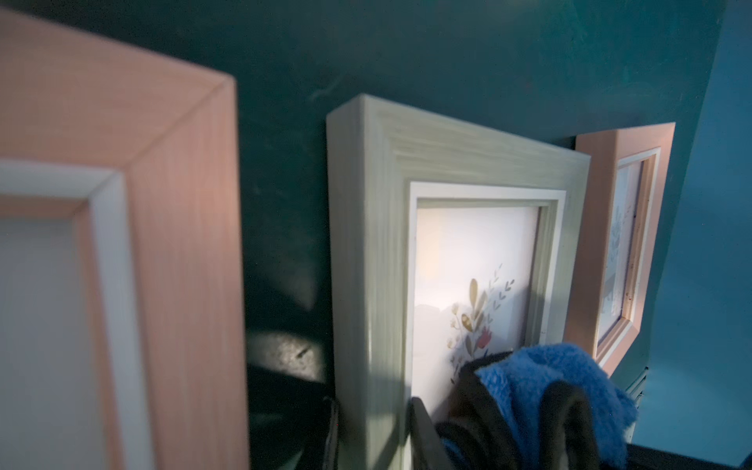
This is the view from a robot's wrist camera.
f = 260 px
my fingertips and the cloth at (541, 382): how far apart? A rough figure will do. around 3 in
